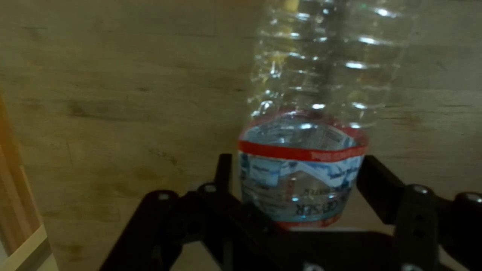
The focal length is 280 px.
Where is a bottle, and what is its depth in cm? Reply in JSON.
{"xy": [332, 43], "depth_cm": 15.4}
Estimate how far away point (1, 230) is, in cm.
147.1
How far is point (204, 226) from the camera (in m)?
0.117
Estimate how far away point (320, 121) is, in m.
0.124
